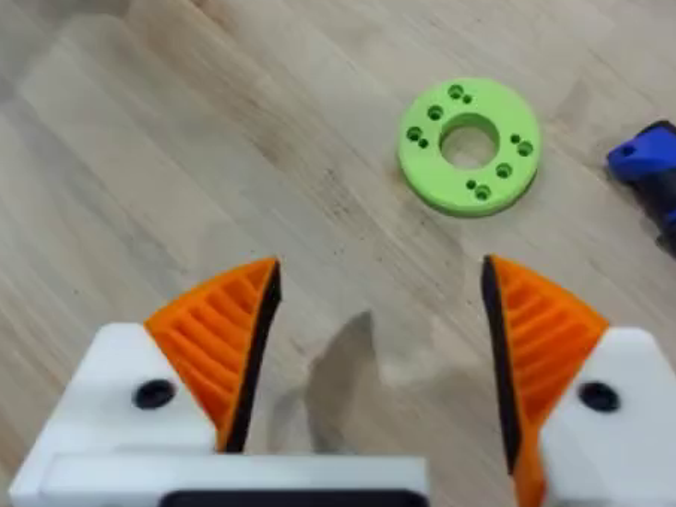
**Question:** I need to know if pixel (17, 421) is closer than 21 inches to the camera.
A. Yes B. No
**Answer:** A

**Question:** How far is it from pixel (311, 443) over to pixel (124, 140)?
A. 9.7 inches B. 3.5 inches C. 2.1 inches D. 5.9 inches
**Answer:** A

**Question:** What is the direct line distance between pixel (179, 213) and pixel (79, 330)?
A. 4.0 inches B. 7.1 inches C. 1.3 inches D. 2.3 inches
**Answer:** A

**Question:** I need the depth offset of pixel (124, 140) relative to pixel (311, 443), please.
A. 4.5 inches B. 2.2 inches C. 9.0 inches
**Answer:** B

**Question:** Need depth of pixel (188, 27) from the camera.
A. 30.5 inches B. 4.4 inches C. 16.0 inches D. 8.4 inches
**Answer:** C

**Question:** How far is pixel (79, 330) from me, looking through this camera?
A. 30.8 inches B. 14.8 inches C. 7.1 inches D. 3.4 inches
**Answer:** B

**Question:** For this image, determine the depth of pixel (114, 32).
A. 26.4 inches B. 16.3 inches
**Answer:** B

